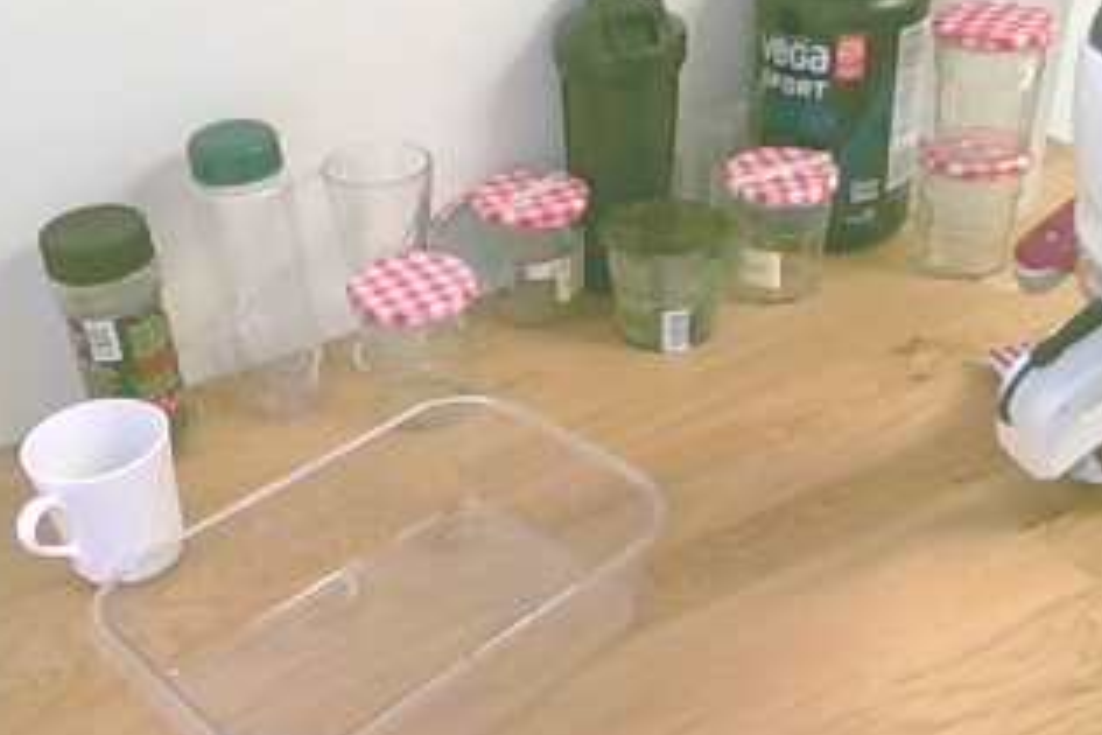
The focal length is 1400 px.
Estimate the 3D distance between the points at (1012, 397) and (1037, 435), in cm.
2.6
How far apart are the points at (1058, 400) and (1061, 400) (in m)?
0.002
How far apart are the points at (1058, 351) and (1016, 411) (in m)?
0.036
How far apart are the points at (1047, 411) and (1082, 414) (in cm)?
3.5
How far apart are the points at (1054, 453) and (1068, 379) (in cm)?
4.9
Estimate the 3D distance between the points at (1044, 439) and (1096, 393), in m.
0.033
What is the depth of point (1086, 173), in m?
0.573
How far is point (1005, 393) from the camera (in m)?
0.654
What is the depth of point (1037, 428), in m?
0.665
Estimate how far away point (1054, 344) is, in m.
0.646
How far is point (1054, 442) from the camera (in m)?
0.679
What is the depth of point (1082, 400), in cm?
66.3
